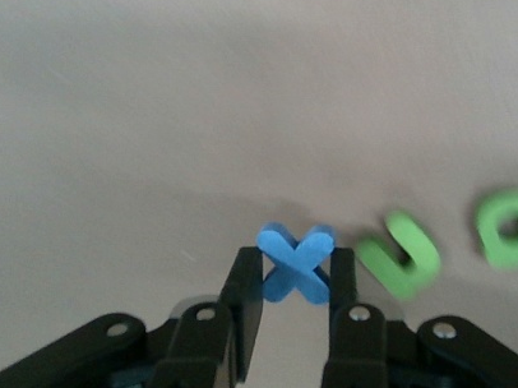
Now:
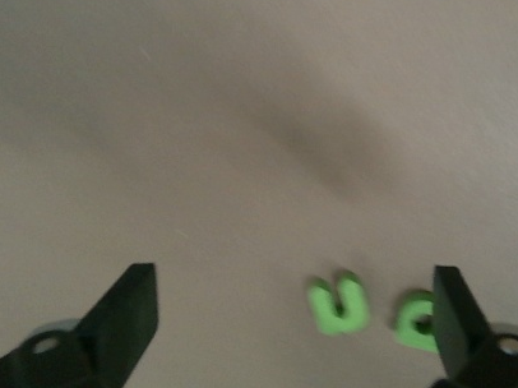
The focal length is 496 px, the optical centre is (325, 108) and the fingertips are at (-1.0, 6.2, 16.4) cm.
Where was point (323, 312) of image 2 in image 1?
[387, 272]
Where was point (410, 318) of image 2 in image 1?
[492, 231]
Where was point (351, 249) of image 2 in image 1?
[383, 180]
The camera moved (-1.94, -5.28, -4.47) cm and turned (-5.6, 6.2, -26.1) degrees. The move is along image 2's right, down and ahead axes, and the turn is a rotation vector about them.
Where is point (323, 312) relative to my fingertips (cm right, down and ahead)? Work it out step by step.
Same point in image 1: (387, 272)
Lens distortion: small
With the camera's turn undone = (387, 272) rotated by (5.6, -6.2, 26.1) degrees = (268, 220)
Parallax in y = 220 − 312 = -92 px
Pixels from centre = 220 − 108 = 112 px
Depth = (focal length × move down − pixels from centre × move ahead) ÷ parallax = (496 × (-5.28) − 112 × (-4.47)) ÷ (-92) = (-2618.88 − (-500.64)) ÷ (-92) = -2118.24 ÷ (-92) = 23.0 cm
Right of the camera = (x − centre x) × depth ÷ focal length = (323 − 325) × 23.0 ÷ 496 = -0.1 cm
Down from the camera = (y − centre y) × depth ÷ focal length = (312 − 108) × 23.0 ÷ 496 = 9.5 cm
Offset = (right, down, depth) − fingertips = (-0.1, 9.5, 23.0) − (-1.0, 6.2, 16.4) = (0.9, 3.3, 6.6) cm
Between the fingers? no
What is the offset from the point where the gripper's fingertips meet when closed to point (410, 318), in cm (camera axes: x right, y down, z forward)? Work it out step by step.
Same point in image 1: (492, 231)
Lens distortion: small
With the camera's turn undone = (492, 231) rotated by (5.6, -6.2, 26.1) degrees = (376, 226)
Parallax in y = 226 − 318 = -92 px
Pixels from centre = 226 − 108 = 118 px
Depth = (focal length × move down − pixels from centre × move ahead) ÷ parallax = (496 × (-5.28) − 118 × (-4.47)) ÷ (-92) = (-2618.88 − (-527.46)) ÷ (-92) = -2091.42 ÷ (-92) = 22.7 cm
Right of the camera = (x − centre x) × depth ÷ focal length = (410 − 325) × 22.7 ÷ 496 = 3.9 cm
Down from the camera = (y − centre y) × depth ÷ focal length = (318 − 108) × 22.7 ÷ 496 = 9.6 cm
Offset = (right, down, depth) − fingertips = (3.9, 9.6, 22.7) − (-1.0, 6.2, 16.4) = (4.9, 3.4, 6.3) cm
Between the fingers? no
